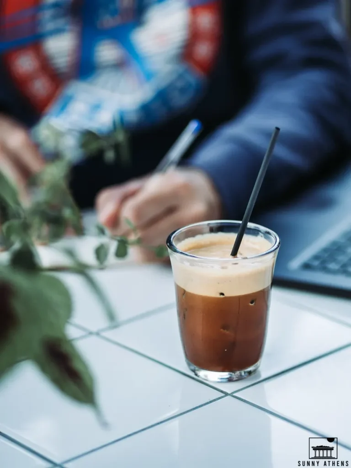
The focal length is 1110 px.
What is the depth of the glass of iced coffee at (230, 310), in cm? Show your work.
Endpoints: (223, 220), (223, 381)
True size ≈ 12.2 cm
Apparent size = 381 − 220 = 161 px
Distance = focal length × true size ÷ apparent size = 1110 × 12.2 ÷ 161 = 84.1 cm
